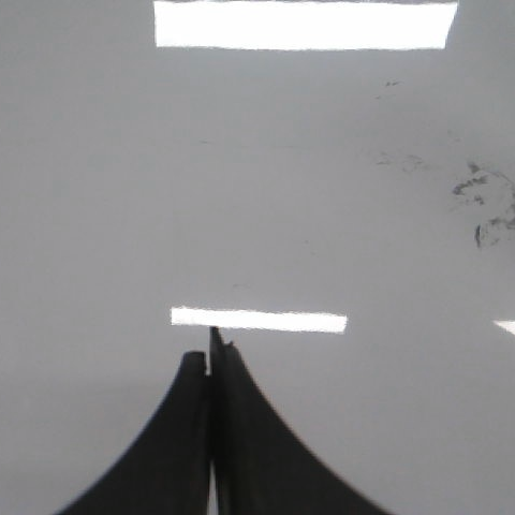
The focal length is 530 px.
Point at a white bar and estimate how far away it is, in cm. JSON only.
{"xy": [248, 26], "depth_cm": 37.5}
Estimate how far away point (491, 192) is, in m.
0.353
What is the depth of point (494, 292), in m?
0.341
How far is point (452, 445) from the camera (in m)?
0.323
